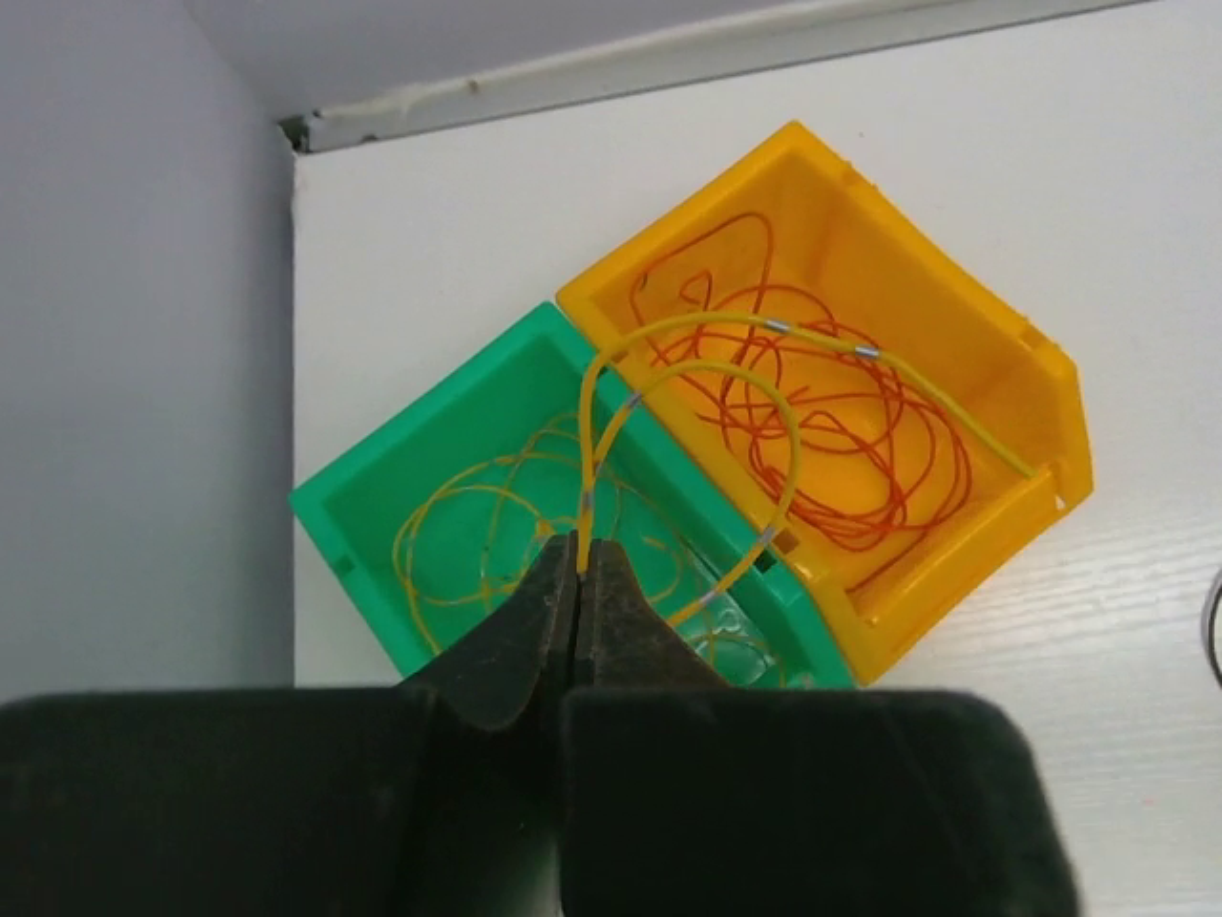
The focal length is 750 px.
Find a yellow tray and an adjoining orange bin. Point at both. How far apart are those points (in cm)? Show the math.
Yellow tray: at (846, 247), depth: about 29.0 cm
Adjoining orange bin: at (909, 511), depth: about 31.3 cm
Offset across the image: about 10.9 cm
Depth offset = 31.3 - 29.0 = 2.3 cm
Straight-line distance = sqrt(offset across the image^2 + depth offset^2) = sqrt(10.9^2 + 2.3^2) = 11.1 cm
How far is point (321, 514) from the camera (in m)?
0.260
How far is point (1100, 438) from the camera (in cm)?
31.7
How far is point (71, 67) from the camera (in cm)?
27.5
